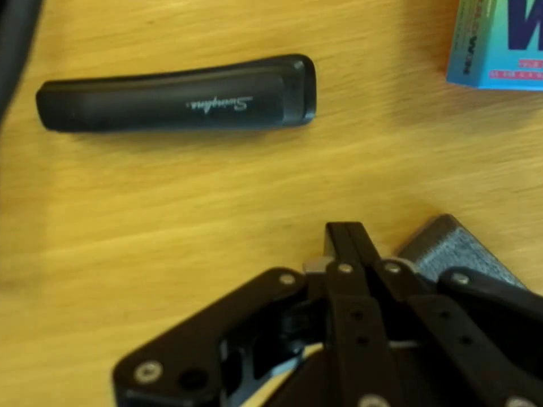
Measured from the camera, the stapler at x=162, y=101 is 229 millimeters away.
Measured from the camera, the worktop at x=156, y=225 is 306 millimeters away.
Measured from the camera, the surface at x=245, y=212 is 303 millimeters away.
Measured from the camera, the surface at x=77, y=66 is 265 millimeters away.
